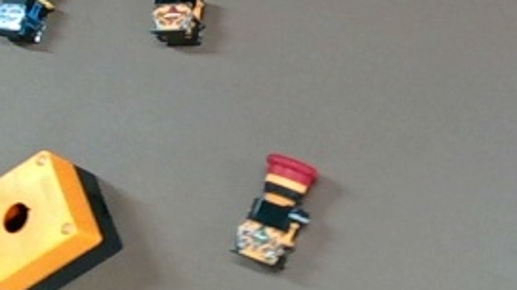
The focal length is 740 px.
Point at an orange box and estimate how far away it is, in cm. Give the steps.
Location: (31, 220)
Opposite edges: (2, 176), (67, 280)
Size in the image = sqrt((67 - 2)**2 + (280 - 176)**2) = 123 px
True size ~ 8.8 cm
Distance from the camera = focal length * true size / size in the image = 740 * 8.8 / 123 = 52.9 cm
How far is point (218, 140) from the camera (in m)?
0.571
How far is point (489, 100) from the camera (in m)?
0.531
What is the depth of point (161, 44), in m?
0.618
